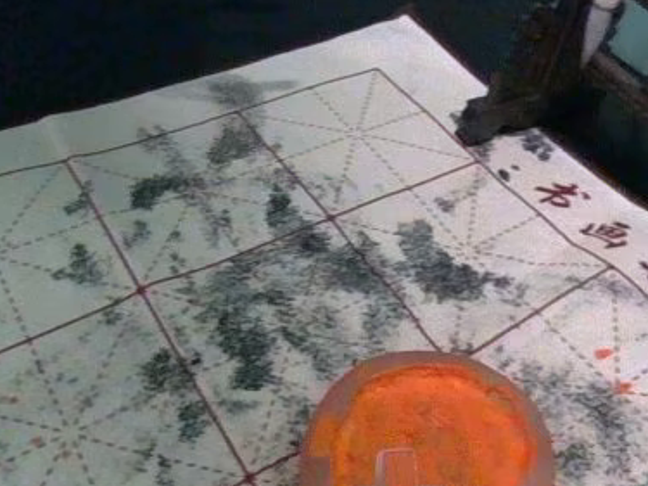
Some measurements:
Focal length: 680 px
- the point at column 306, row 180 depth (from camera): 0.361 metres
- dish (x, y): column 474, row 426
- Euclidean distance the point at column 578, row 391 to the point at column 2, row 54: 0.373 metres
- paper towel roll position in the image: Can't see any paper towel roll
